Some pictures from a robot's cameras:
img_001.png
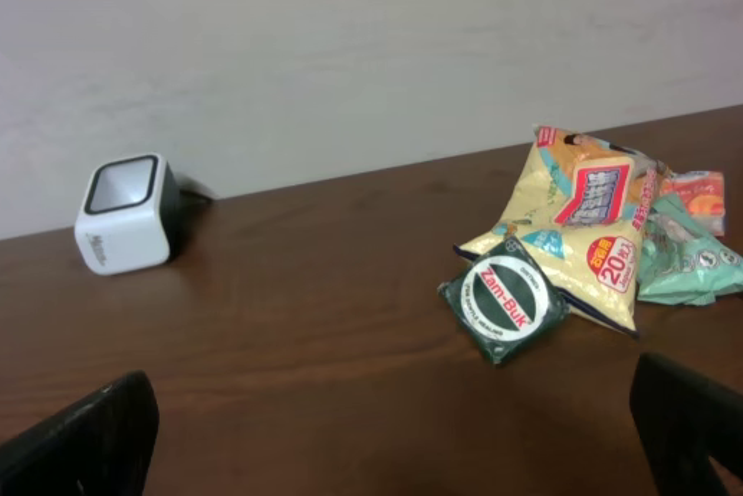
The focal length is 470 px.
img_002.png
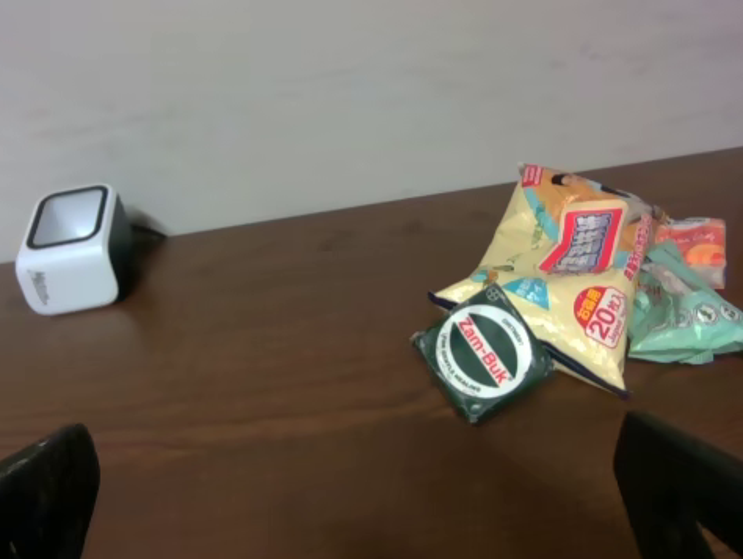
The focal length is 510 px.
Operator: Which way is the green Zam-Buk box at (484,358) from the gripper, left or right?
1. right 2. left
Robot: 1
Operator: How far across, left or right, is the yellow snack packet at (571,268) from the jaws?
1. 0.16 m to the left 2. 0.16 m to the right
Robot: 2
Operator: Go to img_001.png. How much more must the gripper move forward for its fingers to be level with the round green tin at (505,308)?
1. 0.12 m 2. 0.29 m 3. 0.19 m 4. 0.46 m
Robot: 3
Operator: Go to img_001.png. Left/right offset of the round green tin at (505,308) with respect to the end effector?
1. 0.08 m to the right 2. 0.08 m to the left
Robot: 1
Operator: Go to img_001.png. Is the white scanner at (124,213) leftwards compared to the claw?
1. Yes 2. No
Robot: 1
